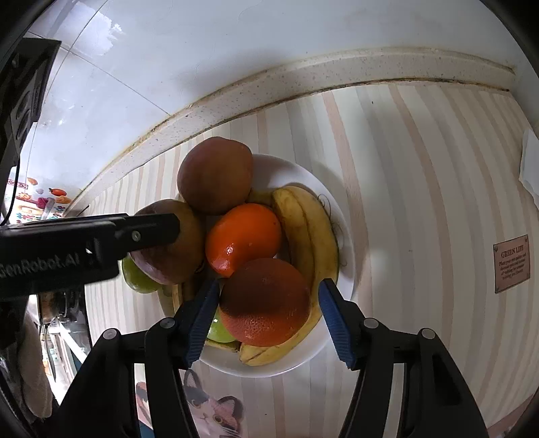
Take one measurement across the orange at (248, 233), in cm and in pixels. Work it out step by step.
True size ≈ 5.8 cm
Edges: (205, 254), (278, 220)
Size in the image = √((278 - 205)² + (254 - 220)²) = 81 px
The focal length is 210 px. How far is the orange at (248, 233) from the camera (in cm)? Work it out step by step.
Distance from the camera = focal length · true size / size in the image = 210 · 5.8 / 81 = 15.0 cm
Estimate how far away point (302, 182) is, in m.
0.17
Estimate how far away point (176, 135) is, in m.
0.27
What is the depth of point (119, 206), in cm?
33.5
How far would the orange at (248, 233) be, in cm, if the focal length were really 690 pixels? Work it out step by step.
Distance from the camera = focal length · true size / size in the image = 690 · 5.8 / 81 = 49.4 cm
